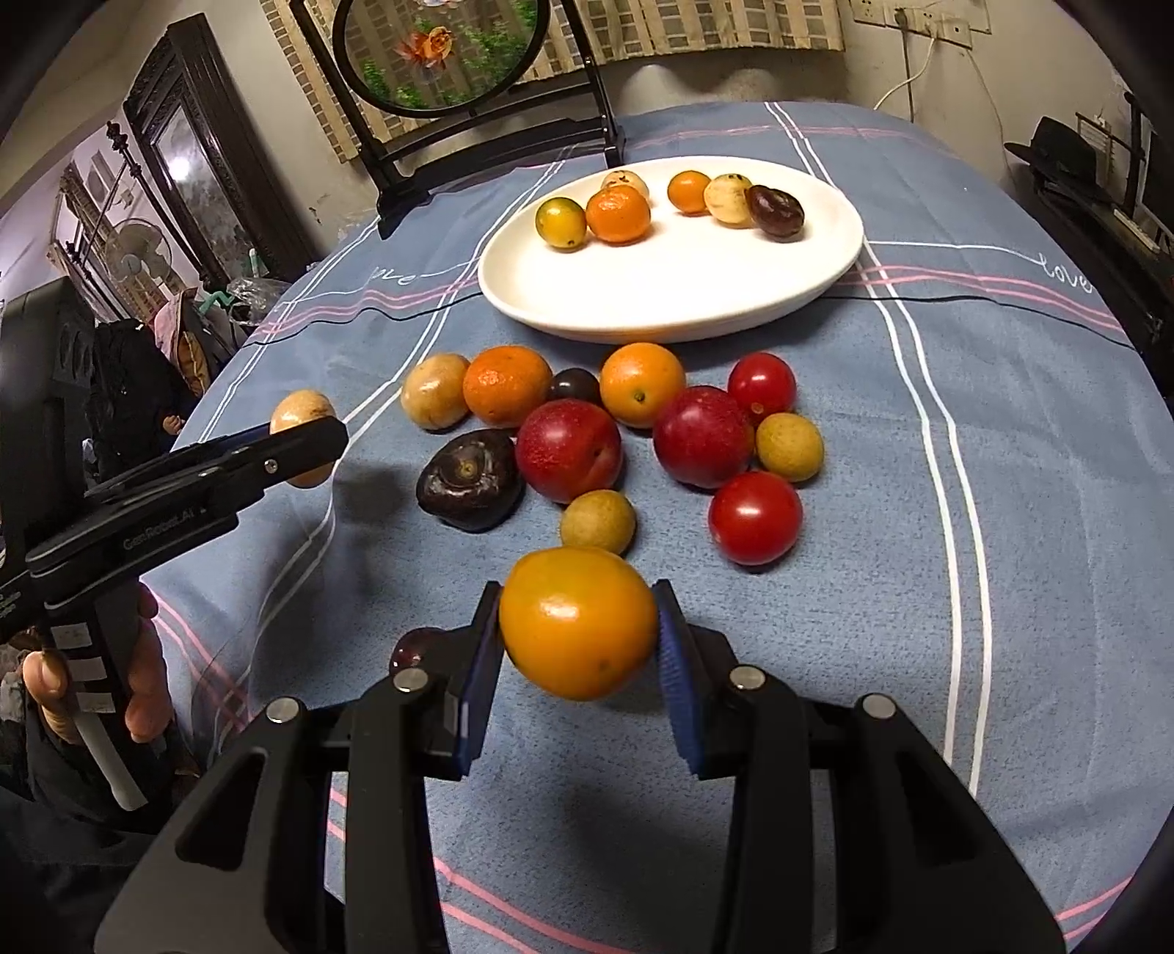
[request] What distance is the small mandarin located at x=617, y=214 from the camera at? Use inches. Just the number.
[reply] 10.8
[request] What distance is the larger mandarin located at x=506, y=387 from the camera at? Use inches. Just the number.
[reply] 8.0
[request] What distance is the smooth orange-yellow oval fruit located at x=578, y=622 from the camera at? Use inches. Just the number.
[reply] 3.7
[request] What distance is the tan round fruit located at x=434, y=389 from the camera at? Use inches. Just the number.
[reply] 8.9
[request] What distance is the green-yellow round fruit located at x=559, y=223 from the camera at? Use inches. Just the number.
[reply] 11.4
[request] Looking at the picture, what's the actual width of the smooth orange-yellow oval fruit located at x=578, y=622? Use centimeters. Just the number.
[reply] 3.7
